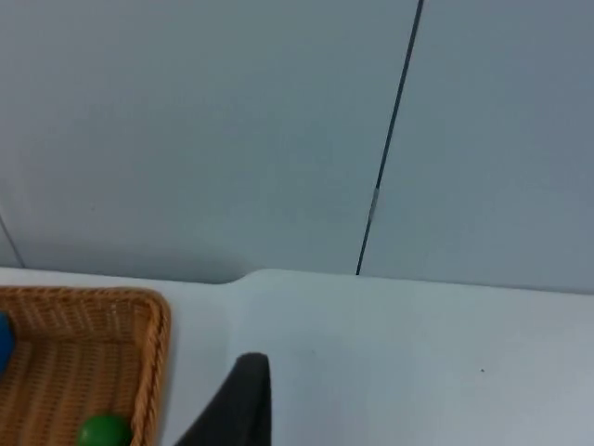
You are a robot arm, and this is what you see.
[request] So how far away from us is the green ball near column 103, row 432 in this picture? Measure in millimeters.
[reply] about 479 millimeters
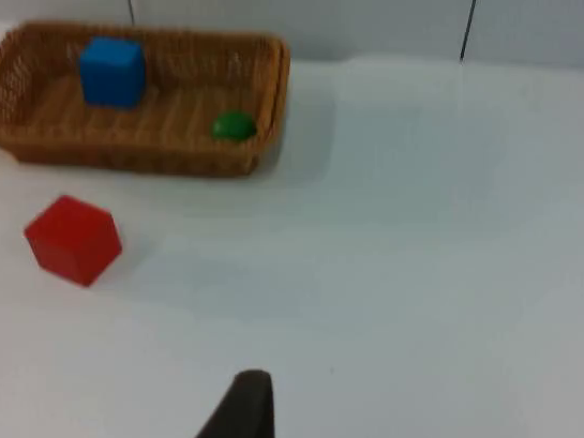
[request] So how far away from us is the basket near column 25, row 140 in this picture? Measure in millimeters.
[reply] about 587 millimeters
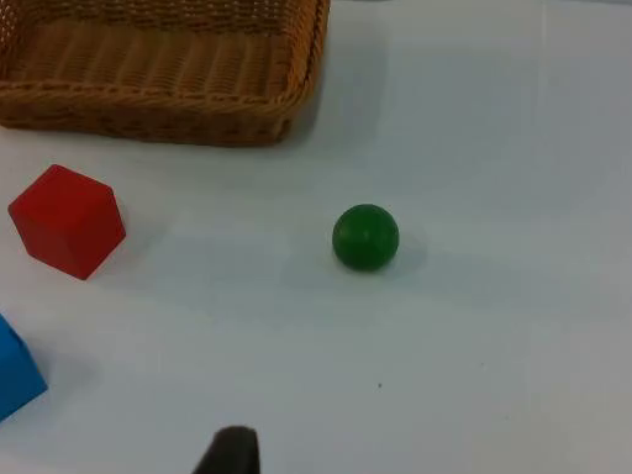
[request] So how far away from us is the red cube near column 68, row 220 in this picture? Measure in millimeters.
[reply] about 473 millimeters
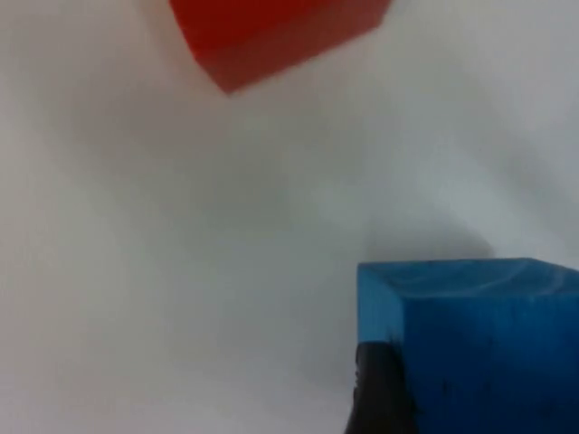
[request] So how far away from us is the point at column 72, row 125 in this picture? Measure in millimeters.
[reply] about 165 millimeters
